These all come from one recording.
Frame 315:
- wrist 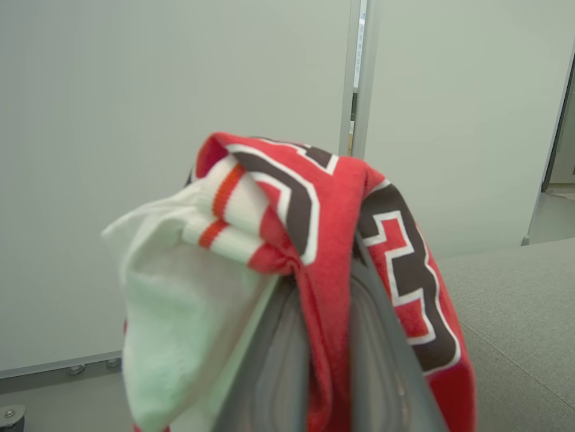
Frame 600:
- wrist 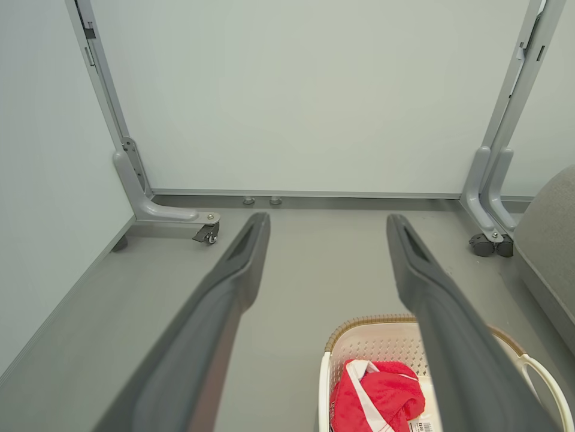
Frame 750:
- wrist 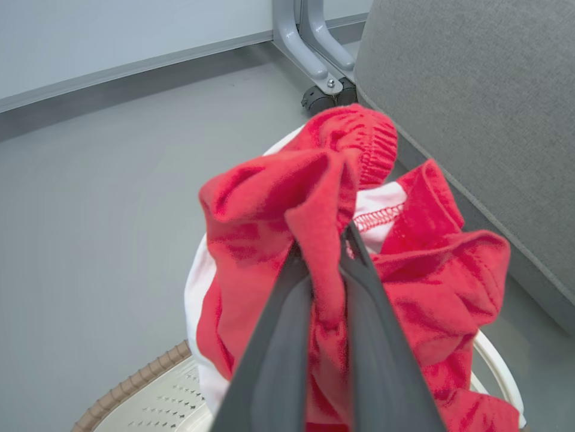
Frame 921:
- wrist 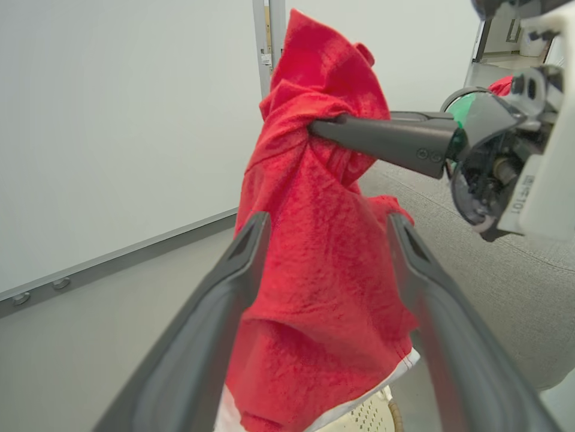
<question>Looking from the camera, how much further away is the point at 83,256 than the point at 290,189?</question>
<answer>Looks like 59.2 cm.</answer>
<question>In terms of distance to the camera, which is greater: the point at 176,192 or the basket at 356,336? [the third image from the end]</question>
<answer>The point at 176,192 is further.</answer>
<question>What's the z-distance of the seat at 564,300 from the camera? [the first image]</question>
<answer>About 47.9 cm.</answer>
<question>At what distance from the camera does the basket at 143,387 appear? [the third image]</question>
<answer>Around 21.7 cm.</answer>
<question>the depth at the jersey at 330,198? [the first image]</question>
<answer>It's 7.3 cm away.</answer>
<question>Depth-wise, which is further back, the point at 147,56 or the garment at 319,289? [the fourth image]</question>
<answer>The point at 147,56 is further away.</answer>
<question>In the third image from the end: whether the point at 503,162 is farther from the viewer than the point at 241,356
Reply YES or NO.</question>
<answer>YES.</answer>
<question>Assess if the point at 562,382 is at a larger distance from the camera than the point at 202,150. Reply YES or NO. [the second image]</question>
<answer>NO.</answer>
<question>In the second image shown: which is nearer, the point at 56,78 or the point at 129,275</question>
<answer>Pretty sure it's the point at 56,78.</answer>
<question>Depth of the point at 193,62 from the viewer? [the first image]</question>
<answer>63.0 cm.</answer>
